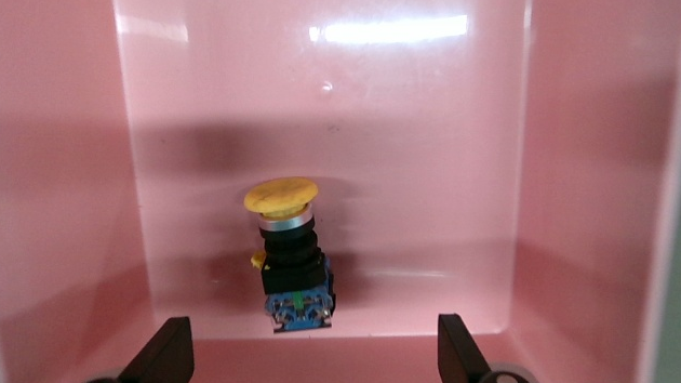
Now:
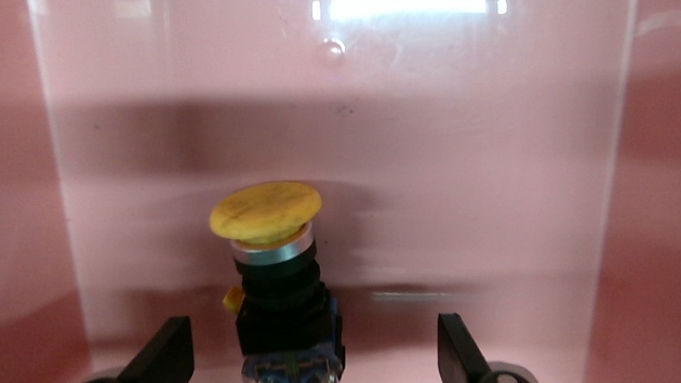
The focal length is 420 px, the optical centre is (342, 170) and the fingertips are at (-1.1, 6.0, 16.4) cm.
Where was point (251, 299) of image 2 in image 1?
[270, 255]
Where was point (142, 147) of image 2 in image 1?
[194, 155]
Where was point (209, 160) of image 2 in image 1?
[241, 164]
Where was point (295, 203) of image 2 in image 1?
[301, 190]
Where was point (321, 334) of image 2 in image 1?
[318, 280]
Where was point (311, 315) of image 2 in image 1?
[311, 266]
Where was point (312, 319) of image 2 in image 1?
[312, 269]
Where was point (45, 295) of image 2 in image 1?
[127, 259]
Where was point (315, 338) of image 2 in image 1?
[314, 282]
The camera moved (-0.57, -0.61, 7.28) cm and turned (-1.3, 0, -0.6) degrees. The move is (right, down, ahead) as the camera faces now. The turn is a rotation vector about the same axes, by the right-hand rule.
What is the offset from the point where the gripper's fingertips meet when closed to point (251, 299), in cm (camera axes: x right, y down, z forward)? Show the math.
Match in image 1: (270, 255)
Lens distortion: small
Without the rotation = (270, 255) rotated by (1.3, 0, 0.6) degrees = (269, 244)
Shift in y = 244 − 299 = -55 px
Pixels from centre = 244 − 170 = 74 px
Depth = (focal length × move down − pixels from centre × move ahead) / shift = (420 × (-0.61) − 74 × 7.28) / (-55) = (-256.2 − 538.72) / (-55) = -794.92 / (-55) = 14.5 cm
Right of the camera = (x − centre x) × depth / focal length = (251 − 342) × 14.5 / 420 = -3.1 cm
Down from the camera = (y − centre y) × depth / focal length = (299 − 170) × 14.5 / 420 = 4.5 cm
Offset = (right, down, depth) − fingertips = (-3.1, 4.5, 14.5) − (-1.1, 6.0, 16.4) = (-2.0, -1.5, -1.9) cm
Would the fingertips close on that exact spot? maybe
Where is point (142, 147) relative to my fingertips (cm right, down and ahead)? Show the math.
Match in image 1: (194, 155)
Lens distortion: small
Without the rotation = (194, 155) rotated by (1.3, 0, 0.6) degrees = (194, 144)
Shift in x = 194 − 142 = 52 px
Pixels from centre = 194 − 342 = -148 px
Depth = (focal length × move right − pixels from centre × move ahead) / shift = (420 × (-0.57) − (-148) × 7.28) / 52 = (-239.4 − (-1077.44)) / 52 = 838.04 / 52 = 16.1 cm
Right of the camera = (x − centre x) × depth / focal length = (142 − 342) × 16.1 / 420 = -7.7 cm
Down from the camera = (y − centre y) × depth / focal length = (147 − 170) × 16.1 / 420 = -0.9 cm
Offset = (right, down, depth) − fingertips = (-7.7, -0.9, 16.1) − (-1.1, 6.0, 16.4) = (-6.6, -6.9, -0.3) cm
Would the fingertips close on that exact spot? no
